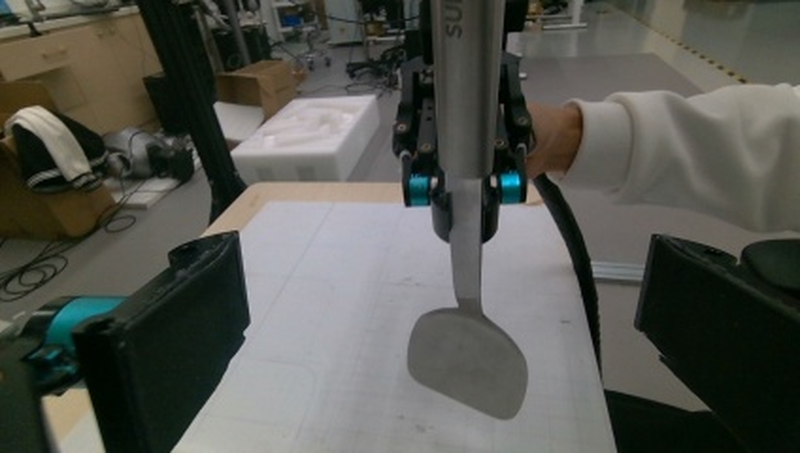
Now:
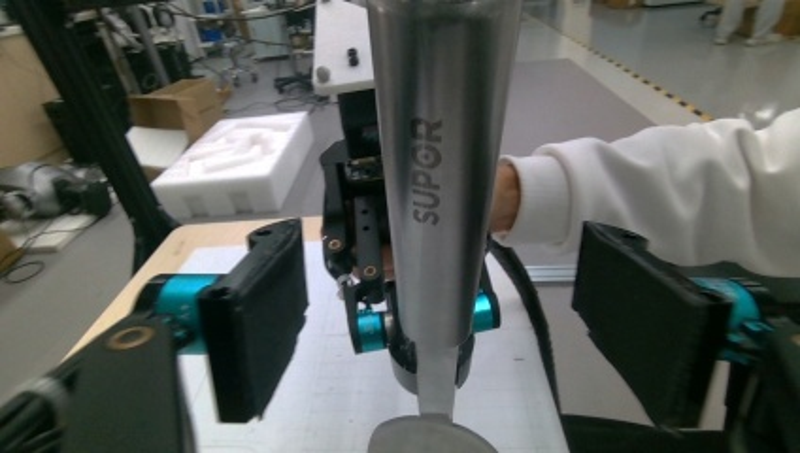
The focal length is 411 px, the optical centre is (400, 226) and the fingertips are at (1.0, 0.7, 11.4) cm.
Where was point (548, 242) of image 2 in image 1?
[604, 189]
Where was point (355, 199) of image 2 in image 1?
[424, 99]
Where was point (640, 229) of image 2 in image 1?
[705, 183]
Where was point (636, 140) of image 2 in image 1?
[712, 96]
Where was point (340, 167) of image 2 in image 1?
[416, 74]
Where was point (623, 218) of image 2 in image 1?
[686, 167]
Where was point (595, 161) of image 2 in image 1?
[663, 110]
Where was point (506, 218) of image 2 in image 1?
[564, 156]
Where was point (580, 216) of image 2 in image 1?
[640, 161]
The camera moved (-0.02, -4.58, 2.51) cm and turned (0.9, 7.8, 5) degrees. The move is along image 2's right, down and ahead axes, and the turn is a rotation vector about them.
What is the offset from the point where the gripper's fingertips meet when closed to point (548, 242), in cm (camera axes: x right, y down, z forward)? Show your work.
Match in image 1: (604, 189)
Lens distortion: small
Without the rotation = (604, 189) rotated by (-0.9, -7.8, -5) degrees = (535, 183)
Parallax in y = 183 - 242 = -59 px
Pixels from centre = 183 - 226 = -43 px
Depth = (focal length * move down - pixels from centre * move ahead) / parallax = (411 * (-4.58) - (-43) * 2.51) / (-59) = (-1882.38 - (-107.93)) / (-59) = -1774.45 / (-59) = 30.1 cm
Right of the camera = (x - centre x) * depth / focal length = (548 - 400) * 30.1 / 411 = 10.8 cm
Down from the camera = (y - centre y) * depth / focal length = (242 - 226) * 30.1 / 411 = 1.2 cm
From the fingertips = (right, down, depth) - fingertips = (10.8, 1.2, 30.1) - (1.0, 0.7, 11.4) = (9.8, 0.5, 18.7) cm
Would the fingertips close on that exact spot? no
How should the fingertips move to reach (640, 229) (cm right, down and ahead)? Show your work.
Match in image 1: (705, 183)
Lens distortion: small
Without the rotation = (705, 183) rotated by (-0.9, -7.8, -5) degrees = (621, 171)
Parallax in y = 171 - 229 = -58 px
Pixels from centre = 171 - 226 = -55 px
Depth = (focal length * move down - pixels from centre * move ahead) / parallax = (411 * (-4.58) - (-55) * 2.51) / (-58) = (-1882.38 - (-138.05)) / (-58) = -1744.33 / (-58) = 30.1 cm
Right of the camera ≈ 17.8 cm
Down from the camera ≈ 0.2 cm
From the fingertips = (right, down, depth) - fingertips = (17.8, 0.2, 30.1) - (1.0, 0.7, 11.4) = (16.8, -0.5, 18.7) cm
Would the fingertips close on that exact spot? no
